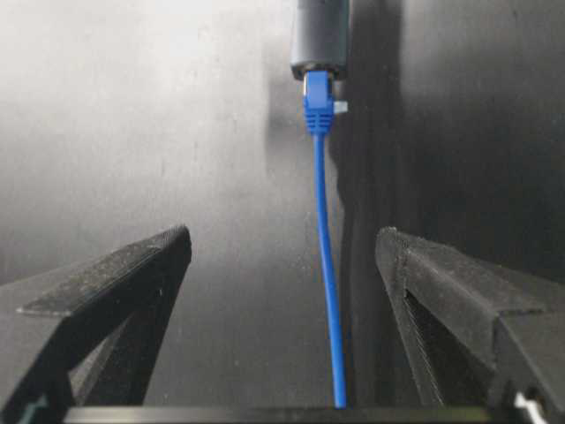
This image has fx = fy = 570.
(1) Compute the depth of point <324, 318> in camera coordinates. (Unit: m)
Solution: 0.234 m
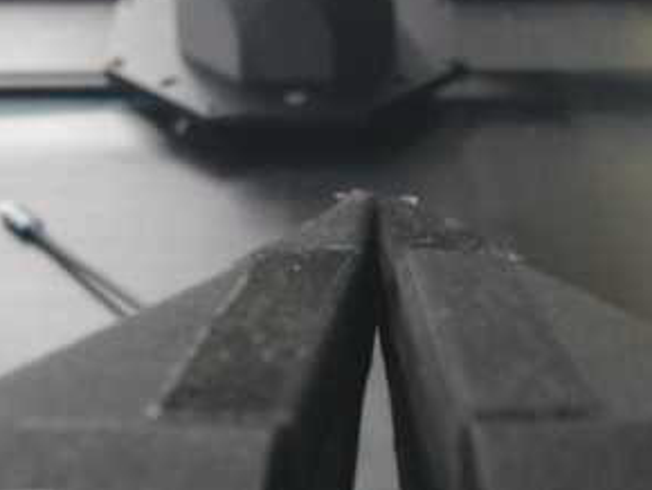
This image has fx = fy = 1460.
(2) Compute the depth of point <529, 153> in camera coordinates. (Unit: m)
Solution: 0.723 m
